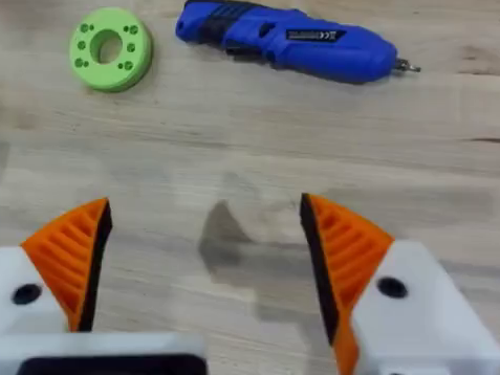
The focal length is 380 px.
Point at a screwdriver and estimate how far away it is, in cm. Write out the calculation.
Pixel: (287, 40)
Edge pixels: (179, 15), (419, 68)
Apparent size = √((419 - 179)² + (68 - 15)²) = 246 px
Real size ≈ 23.2 cm
Distance from the camera = focal length × real size / apparent size = 380 × 23.2 / 246 = 35.8 cm
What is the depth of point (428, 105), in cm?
35.4
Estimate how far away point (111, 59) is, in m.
0.423
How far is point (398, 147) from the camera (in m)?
0.358
